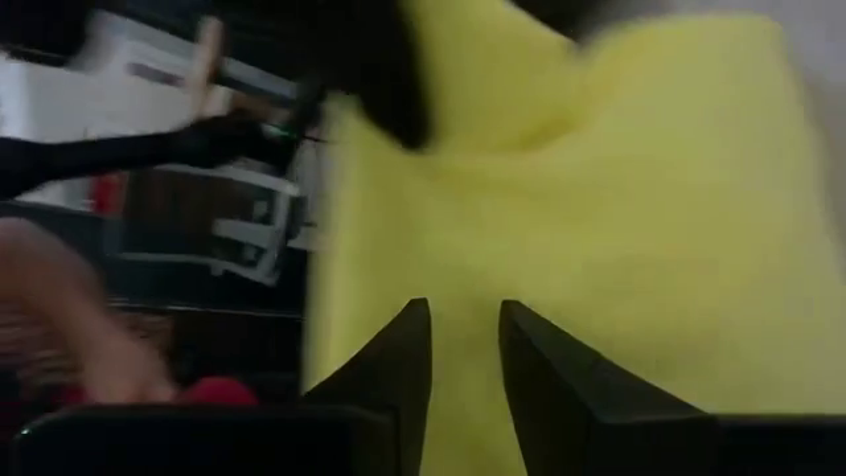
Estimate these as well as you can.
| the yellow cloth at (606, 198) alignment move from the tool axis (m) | right 0.060, then up 0.012 |
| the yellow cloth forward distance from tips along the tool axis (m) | 0.066 |
